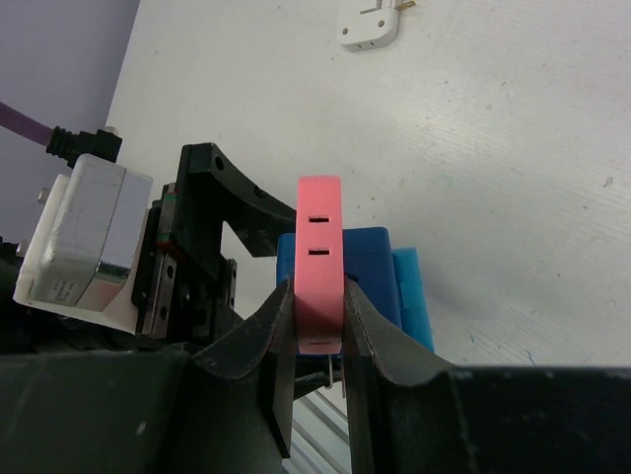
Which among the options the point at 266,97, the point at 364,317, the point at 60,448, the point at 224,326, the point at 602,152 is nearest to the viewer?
the point at 60,448

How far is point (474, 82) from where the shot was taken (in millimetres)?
298

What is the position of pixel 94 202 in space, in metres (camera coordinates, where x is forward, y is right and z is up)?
(0.124, -0.074, 0.013)

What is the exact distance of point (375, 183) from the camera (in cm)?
34.4

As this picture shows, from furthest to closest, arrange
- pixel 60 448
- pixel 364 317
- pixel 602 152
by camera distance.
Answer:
pixel 602 152
pixel 364 317
pixel 60 448

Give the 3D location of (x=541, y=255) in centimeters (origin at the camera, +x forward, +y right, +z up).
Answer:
(27.0, 15.3, -0.8)

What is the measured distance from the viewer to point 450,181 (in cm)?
30.7

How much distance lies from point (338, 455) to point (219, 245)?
24.8 centimetres

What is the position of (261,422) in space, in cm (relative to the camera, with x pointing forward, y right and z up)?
(8.4, -1.3, -3.9)

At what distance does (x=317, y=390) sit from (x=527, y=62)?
32.6cm

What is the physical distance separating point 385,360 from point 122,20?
70.0 cm

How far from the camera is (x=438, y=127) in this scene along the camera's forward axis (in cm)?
31.3

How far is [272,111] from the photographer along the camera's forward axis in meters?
0.413

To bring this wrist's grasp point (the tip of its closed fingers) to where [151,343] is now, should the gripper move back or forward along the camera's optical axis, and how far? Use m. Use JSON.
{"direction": "forward", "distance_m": 0.028}

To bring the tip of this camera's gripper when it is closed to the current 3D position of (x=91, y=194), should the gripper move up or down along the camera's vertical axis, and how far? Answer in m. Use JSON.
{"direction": "up", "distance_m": 0.034}

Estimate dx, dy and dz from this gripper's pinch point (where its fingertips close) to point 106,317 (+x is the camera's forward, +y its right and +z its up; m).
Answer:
(0.008, -0.087, -0.012)

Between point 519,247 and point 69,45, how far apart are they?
25.40 inches

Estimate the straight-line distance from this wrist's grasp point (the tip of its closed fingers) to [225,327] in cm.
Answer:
9.4

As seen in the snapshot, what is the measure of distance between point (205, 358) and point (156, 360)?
0.038 meters

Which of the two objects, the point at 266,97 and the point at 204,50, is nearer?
the point at 266,97

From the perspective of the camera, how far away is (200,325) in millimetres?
199

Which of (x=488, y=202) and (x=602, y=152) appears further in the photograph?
(x=488, y=202)

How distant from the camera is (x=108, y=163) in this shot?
0.129 meters

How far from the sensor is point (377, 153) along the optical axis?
1.128 ft

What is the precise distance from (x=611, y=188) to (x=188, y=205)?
0.857ft

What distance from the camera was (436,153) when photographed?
314mm
